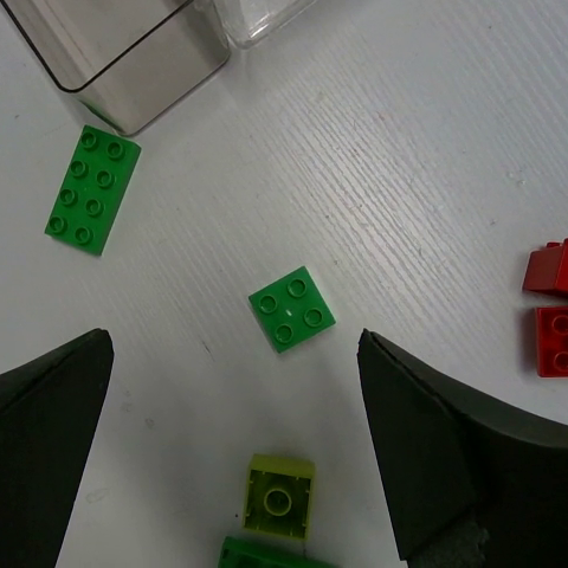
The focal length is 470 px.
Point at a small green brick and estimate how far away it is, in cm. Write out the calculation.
Pixel: (102, 166)
Edge pixels: (72, 245), (113, 135)
Apparent size = √((113 − 72)² + (245 − 135)²) = 117 px
Actual size ≈ 6.3 cm
Depth = focal length × actual size / apparent size = 470 × 6.3 / 117 = 25.3 cm
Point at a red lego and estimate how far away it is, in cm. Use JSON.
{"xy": [567, 271], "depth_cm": 19.4}
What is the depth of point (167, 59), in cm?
21.1
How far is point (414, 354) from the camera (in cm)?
23.2
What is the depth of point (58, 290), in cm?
26.0
